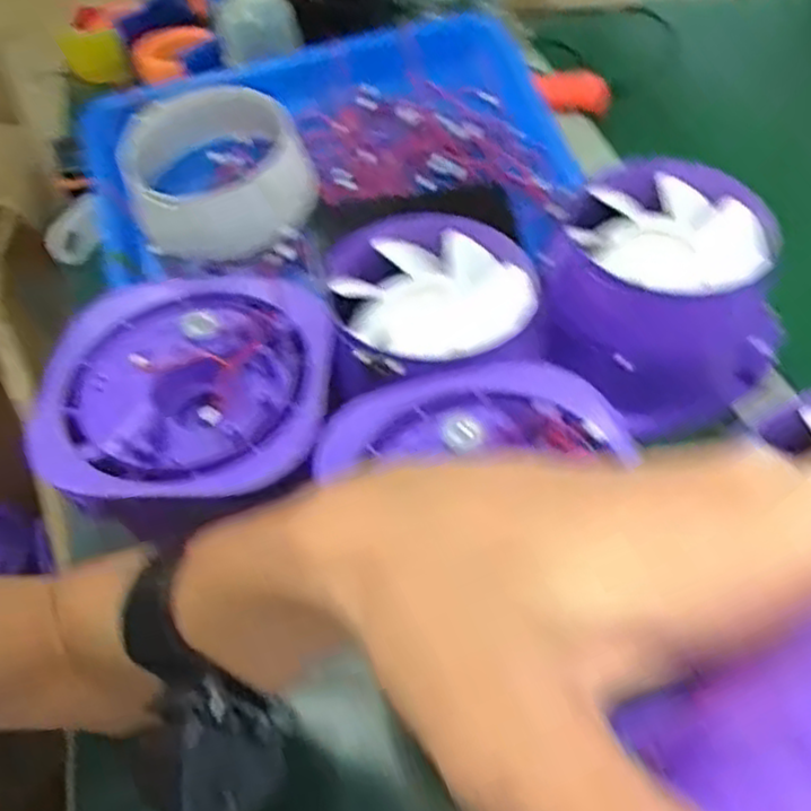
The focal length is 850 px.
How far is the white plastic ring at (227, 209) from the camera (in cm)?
63.3
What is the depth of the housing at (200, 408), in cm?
43.9
